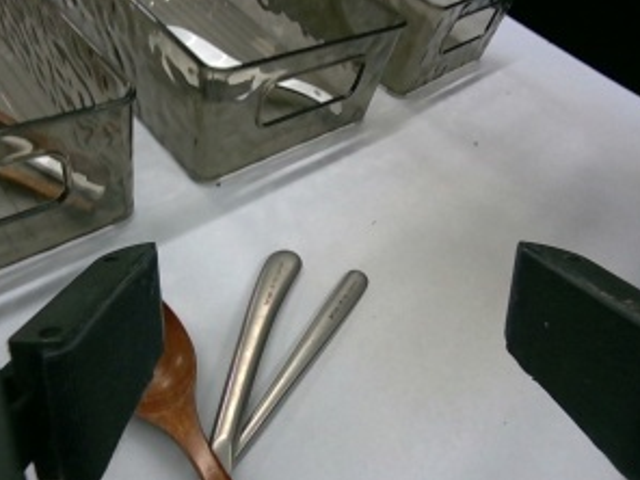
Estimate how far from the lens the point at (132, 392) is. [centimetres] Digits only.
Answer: 8.2
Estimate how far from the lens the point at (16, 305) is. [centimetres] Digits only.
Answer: 19.8
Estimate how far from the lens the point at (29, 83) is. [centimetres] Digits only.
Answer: 28.0
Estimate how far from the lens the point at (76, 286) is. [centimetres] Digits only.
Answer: 7.6
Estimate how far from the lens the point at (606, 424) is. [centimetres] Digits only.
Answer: 7.6
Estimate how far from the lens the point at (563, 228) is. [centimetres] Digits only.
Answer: 33.7
